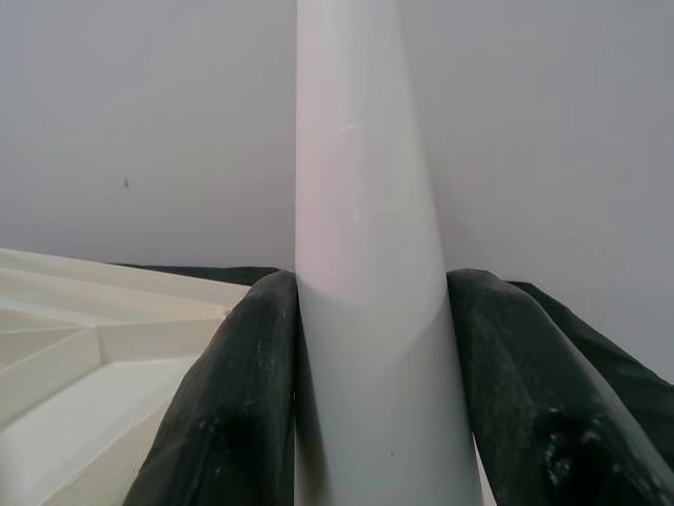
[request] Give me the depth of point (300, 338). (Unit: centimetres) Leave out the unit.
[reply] 8.3
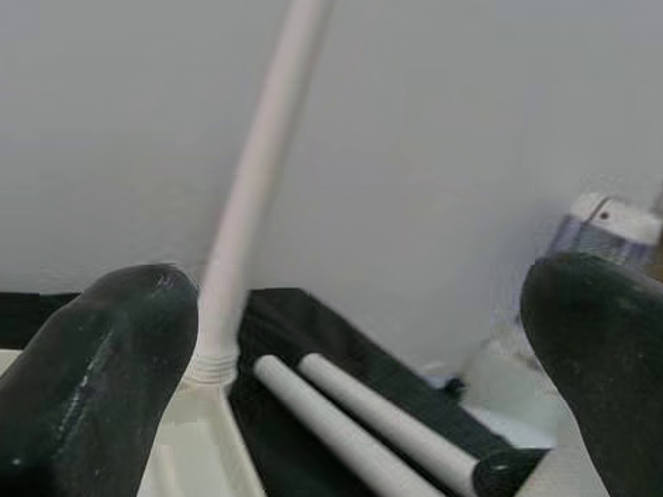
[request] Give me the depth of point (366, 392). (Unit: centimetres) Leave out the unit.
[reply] 49.6
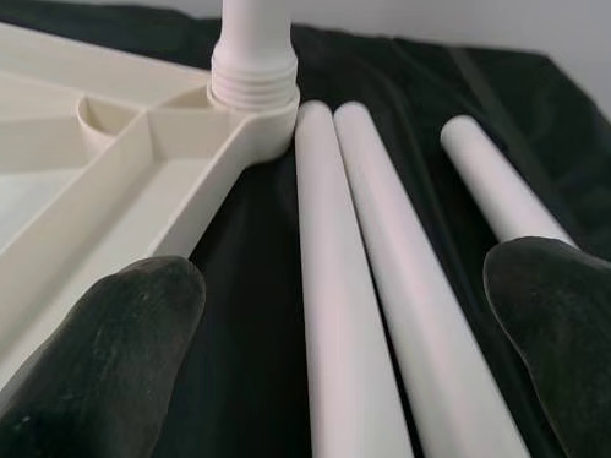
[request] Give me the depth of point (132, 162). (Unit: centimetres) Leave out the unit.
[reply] 23.5
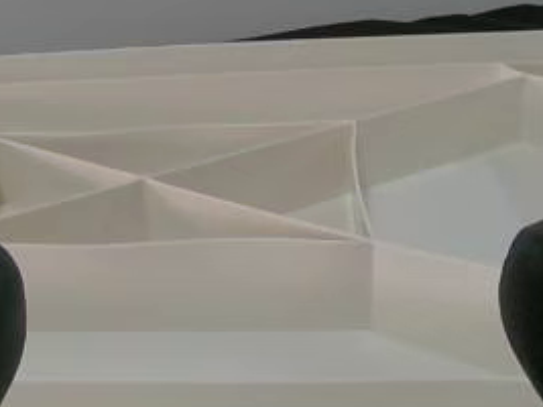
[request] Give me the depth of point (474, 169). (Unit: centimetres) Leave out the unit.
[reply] 38.0
